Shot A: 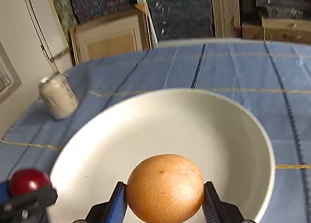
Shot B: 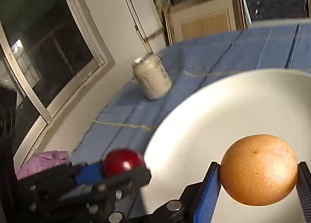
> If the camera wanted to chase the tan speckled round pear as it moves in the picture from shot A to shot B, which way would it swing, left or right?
Right.
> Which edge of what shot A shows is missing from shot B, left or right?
Right.
